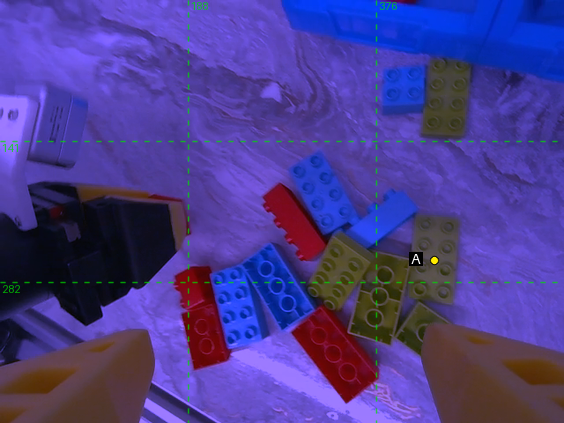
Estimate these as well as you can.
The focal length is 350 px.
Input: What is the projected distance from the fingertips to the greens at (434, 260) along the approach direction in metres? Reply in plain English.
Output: Moving straight along its axis, the tool tip reaches the level of the greens at (434, 260) after 0.144 m.
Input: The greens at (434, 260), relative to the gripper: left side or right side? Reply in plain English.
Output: To center on the greens at (434, 260), the arm must translate right.
